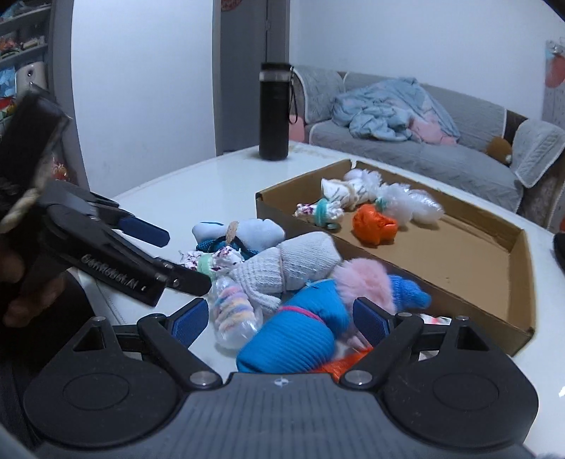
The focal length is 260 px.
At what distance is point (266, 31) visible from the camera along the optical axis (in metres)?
1.666

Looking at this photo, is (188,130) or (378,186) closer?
(378,186)

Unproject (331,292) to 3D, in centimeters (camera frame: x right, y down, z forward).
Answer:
(3.7, 3.8, 18.6)

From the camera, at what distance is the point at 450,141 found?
1241 mm

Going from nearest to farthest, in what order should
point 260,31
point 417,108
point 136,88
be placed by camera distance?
1. point 136,88
2. point 417,108
3. point 260,31

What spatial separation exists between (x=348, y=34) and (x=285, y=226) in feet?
6.545

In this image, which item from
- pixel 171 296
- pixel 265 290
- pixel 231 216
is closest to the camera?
pixel 265 290

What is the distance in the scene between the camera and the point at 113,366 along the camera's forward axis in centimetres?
5.3

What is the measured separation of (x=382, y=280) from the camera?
18.4cm

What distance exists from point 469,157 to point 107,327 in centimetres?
149.9

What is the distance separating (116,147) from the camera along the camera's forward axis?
1.030 m

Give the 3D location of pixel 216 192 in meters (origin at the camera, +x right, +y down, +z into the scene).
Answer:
(-0.106, -0.080, 0.431)

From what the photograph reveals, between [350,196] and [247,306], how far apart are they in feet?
0.772

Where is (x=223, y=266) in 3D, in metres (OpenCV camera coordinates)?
(-0.050, 0.023, 0.229)

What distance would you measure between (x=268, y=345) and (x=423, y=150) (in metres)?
1.296

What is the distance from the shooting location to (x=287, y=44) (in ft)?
5.623

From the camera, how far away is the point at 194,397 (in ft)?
0.158

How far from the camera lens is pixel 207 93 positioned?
1349 mm

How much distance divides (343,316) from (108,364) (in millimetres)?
148

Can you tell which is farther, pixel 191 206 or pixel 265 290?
pixel 191 206

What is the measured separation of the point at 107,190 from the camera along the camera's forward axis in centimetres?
106.9

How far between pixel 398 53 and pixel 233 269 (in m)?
1.945

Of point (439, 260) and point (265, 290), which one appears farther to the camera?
point (439, 260)
